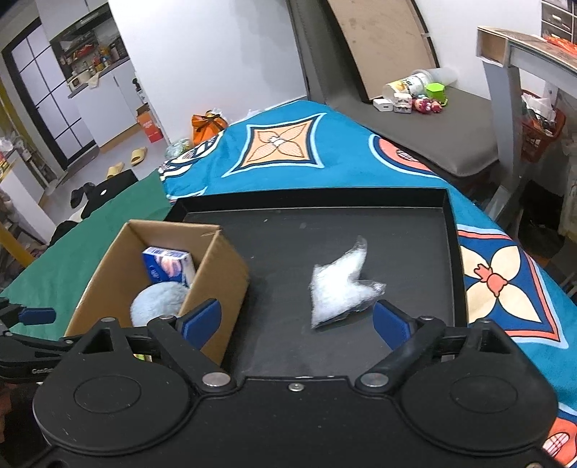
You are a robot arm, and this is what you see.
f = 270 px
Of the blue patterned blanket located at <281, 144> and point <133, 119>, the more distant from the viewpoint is point <133, 119>.
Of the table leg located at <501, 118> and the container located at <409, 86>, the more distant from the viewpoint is the container.
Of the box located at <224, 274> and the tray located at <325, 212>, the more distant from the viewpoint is the tray.
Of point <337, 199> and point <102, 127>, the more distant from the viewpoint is point <102, 127>.
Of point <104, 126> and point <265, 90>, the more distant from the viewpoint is point <104, 126>.
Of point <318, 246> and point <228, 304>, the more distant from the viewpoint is point <318, 246>.
